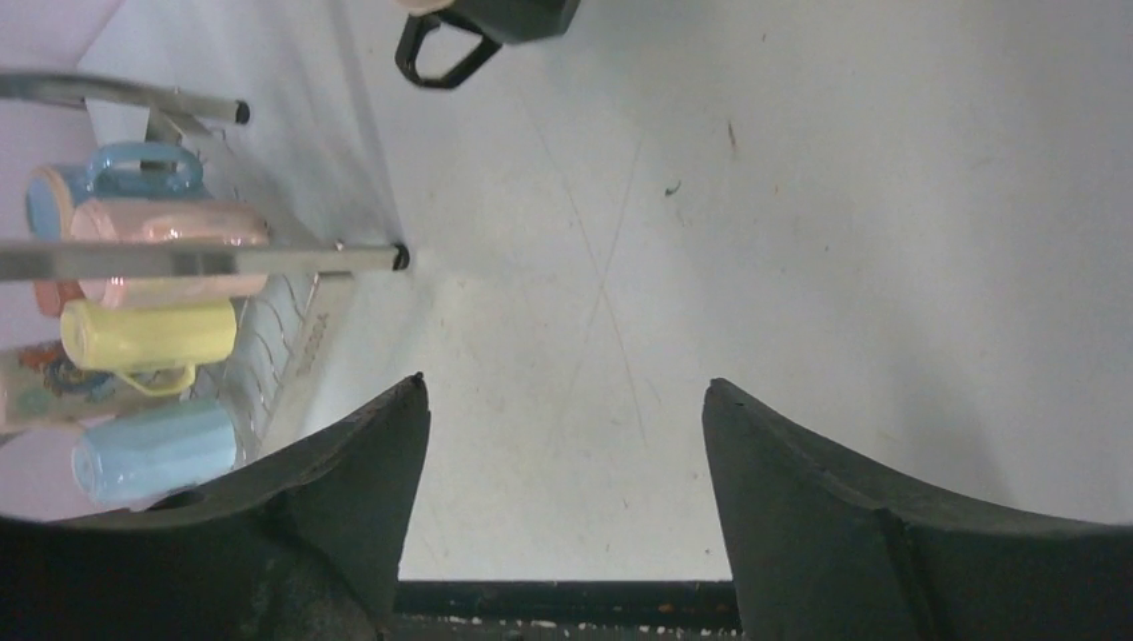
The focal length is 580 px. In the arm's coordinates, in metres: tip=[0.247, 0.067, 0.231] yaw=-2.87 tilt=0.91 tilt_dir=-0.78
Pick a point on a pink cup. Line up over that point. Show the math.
Pink cup: pixel (111, 221)
Going straight down, the gripper lands at: (772, 307)
Gap right in the image ≈ -0.425 m
Gap up in the image ≈ 0.052 m
Image right, in the arm's axes = (cos(yaw), sin(yaw)) = (cos(-2.87), sin(-2.87)) = (-0.963, -0.268)
Image up, in the arm's axes = (-sin(yaw), cos(yaw)) = (0.268, -0.963)
Move = gap right × image right + gap up × image up = -0.425 × (-0.963, -0.268) + 0.052 × (0.268, -0.963) = (0.423, 0.064) m
Target = tip + move = (0.247, 0.067) + (0.423, 0.064) = (0.670, 0.131) m
Length of the move = √(0.423² + 0.064²) = 0.428 m
Already lined up (within 0.02 m)? 0.428 ≥ 0.02, so no
